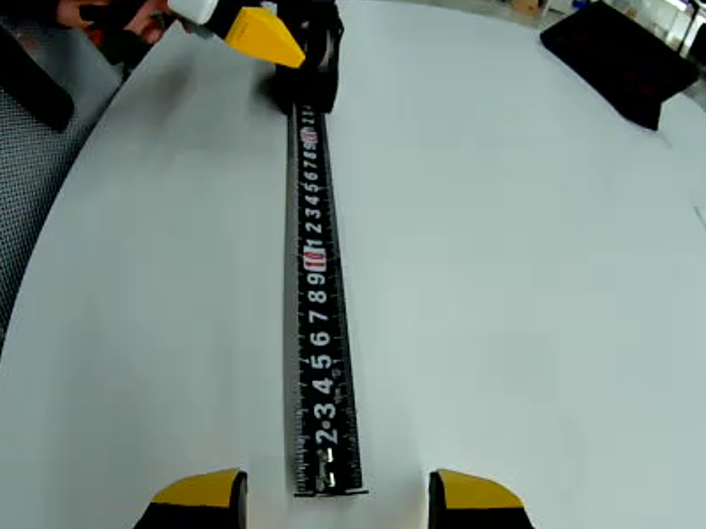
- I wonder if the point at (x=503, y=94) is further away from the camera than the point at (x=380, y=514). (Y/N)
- Y
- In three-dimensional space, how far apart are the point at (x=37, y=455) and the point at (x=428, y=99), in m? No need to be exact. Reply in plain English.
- The vector from the point at (x=37, y=455) to the point at (x=428, y=99) has a length of 0.35 metres.
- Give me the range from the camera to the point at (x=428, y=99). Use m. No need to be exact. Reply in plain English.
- The picture puts the point at (x=428, y=99) at a depth of 0.28 metres.
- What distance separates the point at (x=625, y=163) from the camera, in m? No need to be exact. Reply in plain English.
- The point at (x=625, y=163) is at a depth of 0.27 metres.
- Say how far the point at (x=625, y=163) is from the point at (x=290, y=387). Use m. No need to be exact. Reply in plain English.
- Measured in 3D, the distance from the point at (x=625, y=163) to the point at (x=290, y=387) is 0.34 metres.
